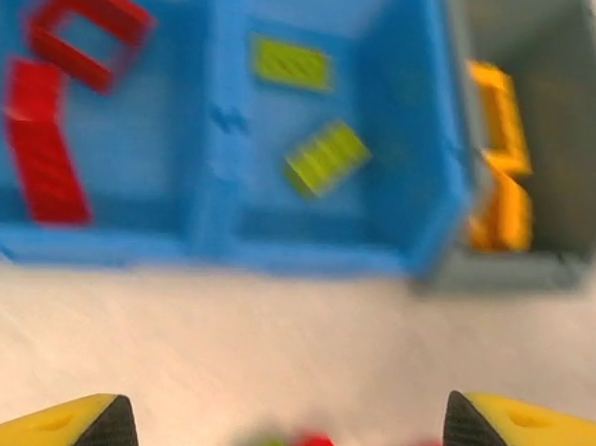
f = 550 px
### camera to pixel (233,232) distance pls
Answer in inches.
12.4

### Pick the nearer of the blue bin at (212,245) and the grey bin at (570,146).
blue bin

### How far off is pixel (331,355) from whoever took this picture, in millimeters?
399

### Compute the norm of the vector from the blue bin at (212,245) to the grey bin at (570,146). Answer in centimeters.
31.0

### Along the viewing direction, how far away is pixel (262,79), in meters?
0.431

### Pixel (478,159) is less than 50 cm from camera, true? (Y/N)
Y

